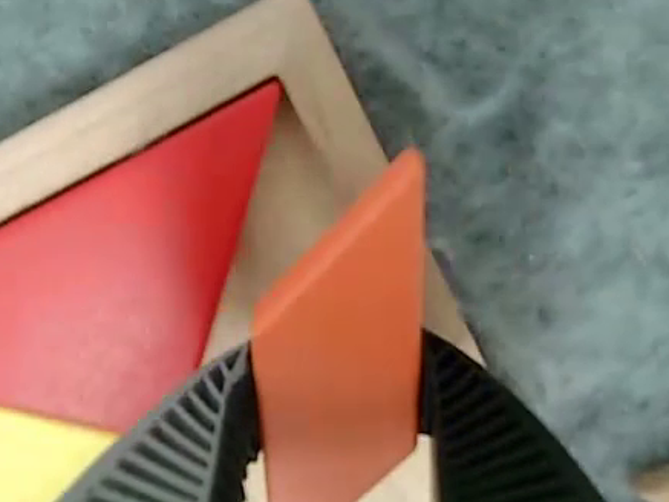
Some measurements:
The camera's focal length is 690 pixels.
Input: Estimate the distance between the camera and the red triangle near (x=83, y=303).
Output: about 4.6 in
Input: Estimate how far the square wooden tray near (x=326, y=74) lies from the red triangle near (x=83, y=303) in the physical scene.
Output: about 2.2 in
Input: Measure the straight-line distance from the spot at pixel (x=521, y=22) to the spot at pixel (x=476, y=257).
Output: about 1.5 in
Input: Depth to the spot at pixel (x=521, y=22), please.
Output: about 4.0 in
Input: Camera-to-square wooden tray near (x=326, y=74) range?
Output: about 4.1 in
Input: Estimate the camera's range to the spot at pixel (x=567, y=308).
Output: about 4.8 in
